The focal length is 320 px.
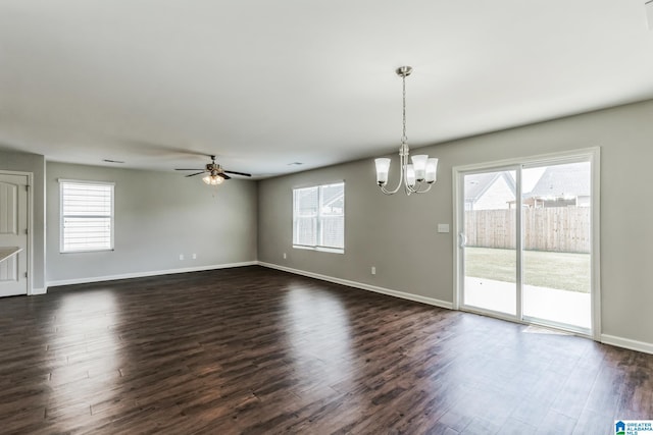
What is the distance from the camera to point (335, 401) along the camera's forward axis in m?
2.28

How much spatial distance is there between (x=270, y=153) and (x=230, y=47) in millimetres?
3333

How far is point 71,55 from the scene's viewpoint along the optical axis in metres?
2.19

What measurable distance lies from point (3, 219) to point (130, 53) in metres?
5.19

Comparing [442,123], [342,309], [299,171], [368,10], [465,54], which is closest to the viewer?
[368,10]

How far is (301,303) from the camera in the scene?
4969 mm

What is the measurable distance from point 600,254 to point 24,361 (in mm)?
5721

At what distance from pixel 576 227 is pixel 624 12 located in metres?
2.48

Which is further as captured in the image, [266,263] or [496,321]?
[266,263]

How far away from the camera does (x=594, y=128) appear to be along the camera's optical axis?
11.1 ft

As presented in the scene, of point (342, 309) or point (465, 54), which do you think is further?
point (342, 309)

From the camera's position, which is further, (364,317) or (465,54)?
(364,317)

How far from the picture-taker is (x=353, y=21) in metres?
1.85

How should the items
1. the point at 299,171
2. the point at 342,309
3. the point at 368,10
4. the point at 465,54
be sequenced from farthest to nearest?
the point at 299,171, the point at 342,309, the point at 465,54, the point at 368,10

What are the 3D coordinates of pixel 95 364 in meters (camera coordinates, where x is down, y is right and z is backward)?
(1.32, -2.07, -2.86)

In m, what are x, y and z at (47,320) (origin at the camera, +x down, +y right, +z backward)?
(1.32, -3.58, -4.09)

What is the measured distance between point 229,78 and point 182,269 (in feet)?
20.7

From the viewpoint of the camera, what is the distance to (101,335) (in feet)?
11.7

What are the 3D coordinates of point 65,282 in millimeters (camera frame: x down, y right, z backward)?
(1294, -5168, -6332)

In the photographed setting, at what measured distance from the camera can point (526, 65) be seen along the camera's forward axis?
2.38 m

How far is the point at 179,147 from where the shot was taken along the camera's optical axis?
493 cm

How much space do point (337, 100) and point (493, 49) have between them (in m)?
1.38

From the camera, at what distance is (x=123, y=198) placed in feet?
22.7
